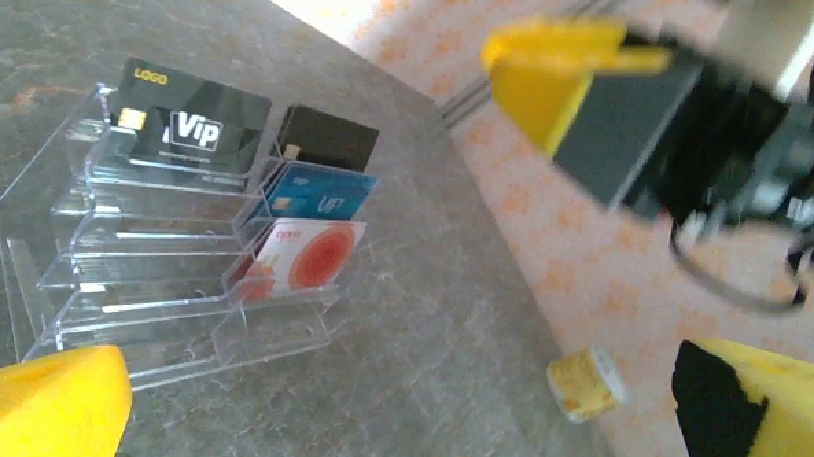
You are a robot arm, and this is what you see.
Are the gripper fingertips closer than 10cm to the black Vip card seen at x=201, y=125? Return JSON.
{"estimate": false}
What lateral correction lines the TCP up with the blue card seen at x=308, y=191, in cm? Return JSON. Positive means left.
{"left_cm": 6}
